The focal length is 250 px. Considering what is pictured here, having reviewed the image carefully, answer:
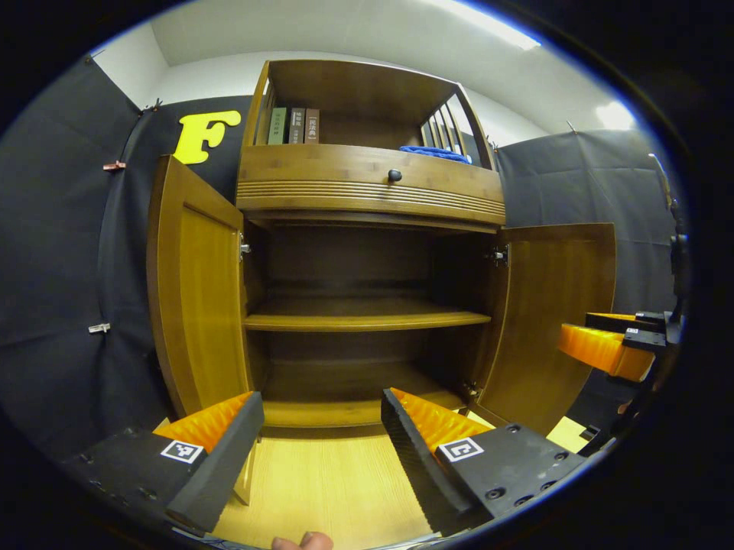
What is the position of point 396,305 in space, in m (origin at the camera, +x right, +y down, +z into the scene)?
(0.077, 0.089, 0.623)

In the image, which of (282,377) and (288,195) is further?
(282,377)

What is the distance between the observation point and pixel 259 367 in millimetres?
527

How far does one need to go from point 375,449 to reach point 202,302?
56.8cm

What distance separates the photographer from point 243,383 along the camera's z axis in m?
0.344

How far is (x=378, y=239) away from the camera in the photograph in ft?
2.625

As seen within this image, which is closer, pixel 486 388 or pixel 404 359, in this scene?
pixel 486 388

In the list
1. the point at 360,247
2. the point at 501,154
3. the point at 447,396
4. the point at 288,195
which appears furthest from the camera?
the point at 501,154

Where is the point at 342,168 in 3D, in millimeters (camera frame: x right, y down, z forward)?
(-37, -217, 400)

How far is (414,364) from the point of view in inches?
32.78

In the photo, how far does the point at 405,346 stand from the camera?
873mm

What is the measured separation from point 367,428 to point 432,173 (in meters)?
0.719

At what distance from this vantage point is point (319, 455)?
1.385 ft

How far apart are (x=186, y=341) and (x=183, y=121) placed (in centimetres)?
107.4

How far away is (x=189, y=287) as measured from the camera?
171 millimetres

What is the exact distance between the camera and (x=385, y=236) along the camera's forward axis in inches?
31.70

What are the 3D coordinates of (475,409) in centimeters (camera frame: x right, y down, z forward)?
(30.3, 38.6, 50.2)

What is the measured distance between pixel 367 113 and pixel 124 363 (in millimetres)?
1498

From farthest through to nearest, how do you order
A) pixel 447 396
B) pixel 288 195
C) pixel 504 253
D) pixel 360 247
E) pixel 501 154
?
pixel 501 154
pixel 360 247
pixel 447 396
pixel 504 253
pixel 288 195

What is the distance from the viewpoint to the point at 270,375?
2.239 feet

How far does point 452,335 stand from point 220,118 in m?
1.233

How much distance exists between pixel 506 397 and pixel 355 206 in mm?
547

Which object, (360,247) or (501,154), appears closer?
(360,247)
